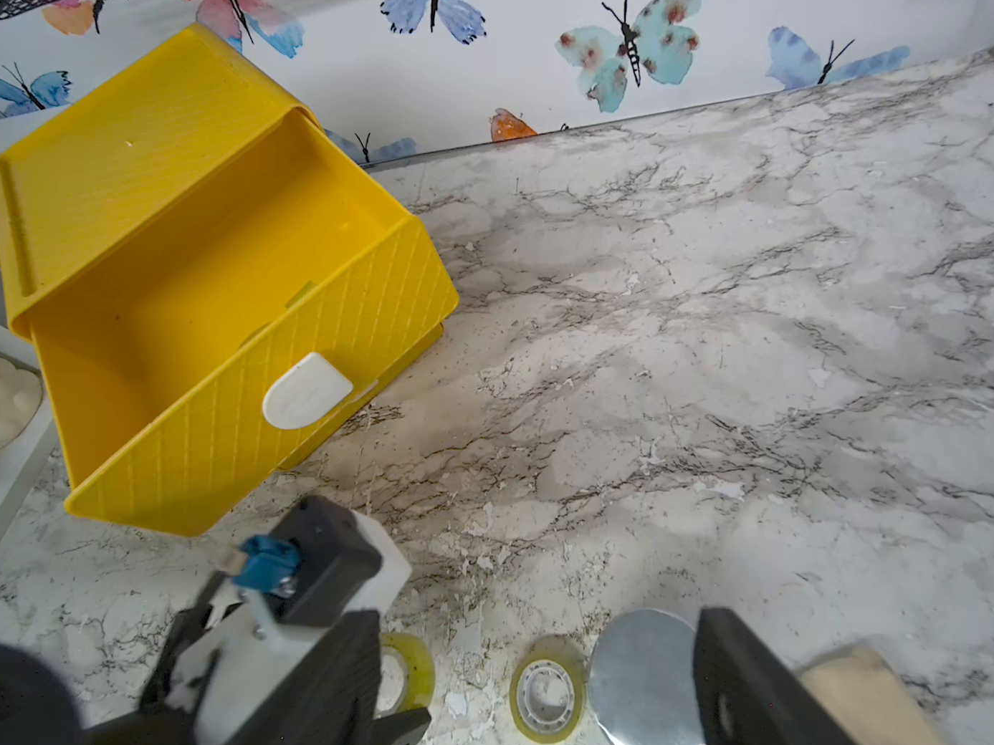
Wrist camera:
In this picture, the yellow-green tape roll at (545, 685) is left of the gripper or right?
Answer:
That's right.
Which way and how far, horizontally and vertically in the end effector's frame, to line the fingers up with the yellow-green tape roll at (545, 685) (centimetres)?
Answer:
Shift 1.3 cm to the right and 22.0 cm down.
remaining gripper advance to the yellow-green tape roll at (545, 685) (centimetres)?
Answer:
Still 12.9 cm.
